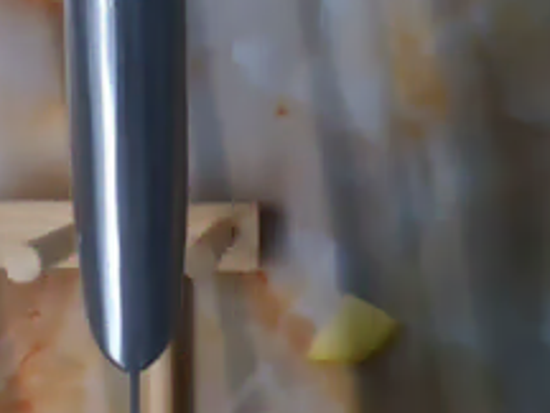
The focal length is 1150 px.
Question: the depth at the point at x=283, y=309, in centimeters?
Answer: 37.0 cm

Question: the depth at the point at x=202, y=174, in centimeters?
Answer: 36.8 cm

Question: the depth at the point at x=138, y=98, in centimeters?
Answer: 15.0 cm

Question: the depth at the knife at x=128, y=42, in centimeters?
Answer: 14.8 cm

